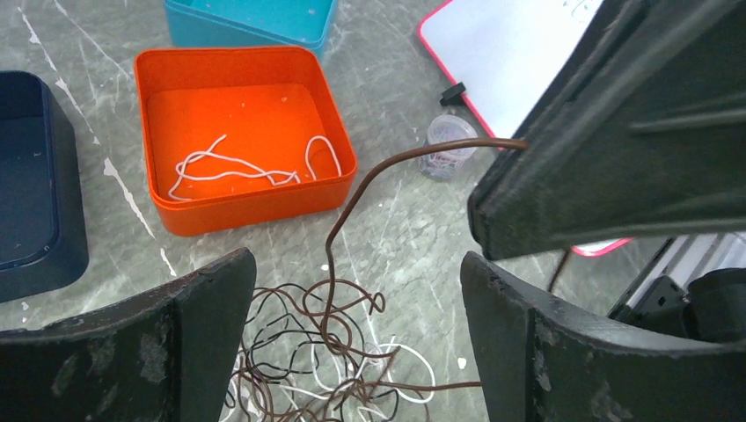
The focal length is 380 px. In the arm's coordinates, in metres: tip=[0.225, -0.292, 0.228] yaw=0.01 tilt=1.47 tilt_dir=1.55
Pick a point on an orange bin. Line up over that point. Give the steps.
Orange bin: at (250, 94)
Where the gripper would land: (296, 365)
Gap right in the image ≈ -0.090 m
Gap up in the image ≈ 0.296 m
Image right, in the arm's axes = (cos(yaw), sin(yaw)) = (cos(0.01), sin(0.01)) = (1.000, 0.010)
Image up, in the arm's axes = (-sin(yaw), cos(yaw)) = (-0.010, 1.000)
Move = gap right × image right + gap up × image up = -0.090 × (1.000, 0.010) + 0.296 × (-0.010, 1.000) = (-0.093, 0.295) m
New position = tip + move = (0.225, -0.292) + (-0.093, 0.295) = (0.132, 0.003) m
Length of the move = √((-0.093)² + 0.295²) = 0.309 m
Lined up to begin with (within 0.02 m)? 0.309 ≥ 0.02, so no
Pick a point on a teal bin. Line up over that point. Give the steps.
Teal bin: at (208, 22)
Where the gripper would land: (296, 365)
Gap right in the image ≈ -0.146 m
Gap up in the image ≈ 0.345 m
Image right, in the arm's axes = (cos(yaw), sin(yaw)) = (cos(0.01), sin(0.01)) = (1.000, 0.010)
Image up, in the arm's axes = (-sin(yaw), cos(yaw)) = (-0.010, 1.000)
Move = gap right × image right + gap up × image up = -0.146 × (1.000, 0.010) + 0.345 × (-0.010, 1.000) = (-0.149, 0.344) m
New position = tip + move = (0.225, -0.292) + (-0.149, 0.344) = (0.076, 0.052) m
Length of the move = √((-0.149)² + 0.344²) = 0.375 m
Lined up to begin with (within 0.02 m)? 0.375 ≥ 0.02, so no
